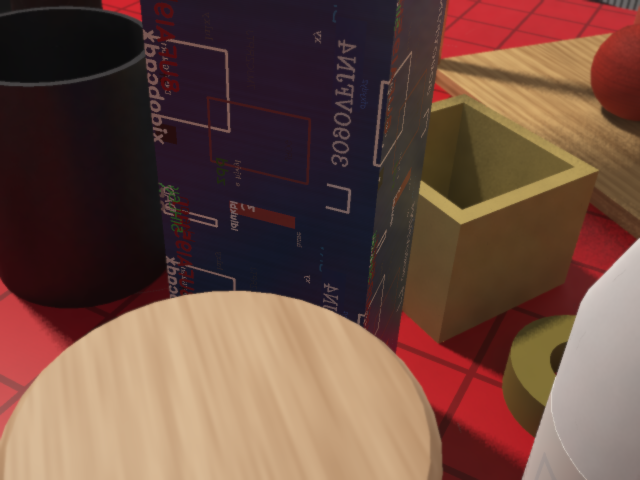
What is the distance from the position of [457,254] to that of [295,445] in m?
0.21

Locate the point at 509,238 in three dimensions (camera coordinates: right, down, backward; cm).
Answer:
(8.4, -0.1, -32.9)

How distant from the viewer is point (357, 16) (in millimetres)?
172

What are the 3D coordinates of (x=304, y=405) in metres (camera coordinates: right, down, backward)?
(-0.002, 0.025, -0.114)

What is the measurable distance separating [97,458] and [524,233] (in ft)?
0.86

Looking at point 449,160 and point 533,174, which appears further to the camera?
point 449,160

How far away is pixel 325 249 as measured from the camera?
214 mm

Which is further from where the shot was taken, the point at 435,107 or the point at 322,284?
the point at 435,107

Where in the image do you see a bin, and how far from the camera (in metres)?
[494, 234], 0.321 metres

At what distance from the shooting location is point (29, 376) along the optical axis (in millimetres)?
317

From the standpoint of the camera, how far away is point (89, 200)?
0.32m

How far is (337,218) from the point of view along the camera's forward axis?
20.7cm

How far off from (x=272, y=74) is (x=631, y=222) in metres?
0.30

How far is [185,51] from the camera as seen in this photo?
0.19m

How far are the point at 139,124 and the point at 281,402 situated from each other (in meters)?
0.23

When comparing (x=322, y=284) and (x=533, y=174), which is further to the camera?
(x=533, y=174)

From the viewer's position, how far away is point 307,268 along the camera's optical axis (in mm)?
221

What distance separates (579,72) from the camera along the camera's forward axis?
0.57 m
